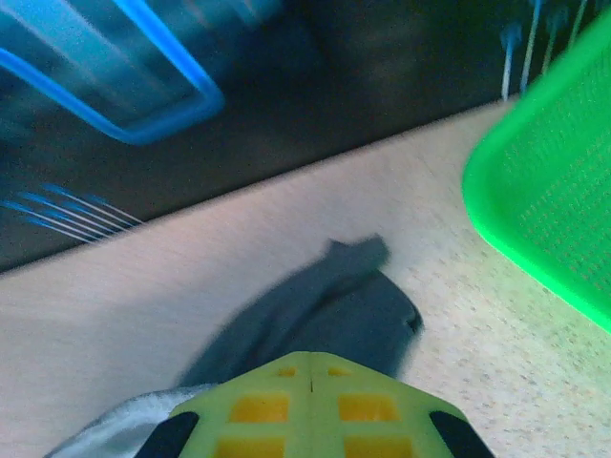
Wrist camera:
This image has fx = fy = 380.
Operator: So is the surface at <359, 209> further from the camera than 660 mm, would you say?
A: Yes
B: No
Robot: B
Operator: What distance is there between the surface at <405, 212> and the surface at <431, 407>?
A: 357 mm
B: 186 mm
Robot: A
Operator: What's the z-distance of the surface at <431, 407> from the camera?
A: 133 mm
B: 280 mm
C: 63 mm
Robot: C
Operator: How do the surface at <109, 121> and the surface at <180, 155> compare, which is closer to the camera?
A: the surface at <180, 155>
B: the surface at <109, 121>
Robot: B
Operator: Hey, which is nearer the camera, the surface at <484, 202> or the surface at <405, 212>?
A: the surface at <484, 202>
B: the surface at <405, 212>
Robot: A
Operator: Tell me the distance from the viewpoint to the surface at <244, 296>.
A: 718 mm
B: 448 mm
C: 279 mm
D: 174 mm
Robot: B
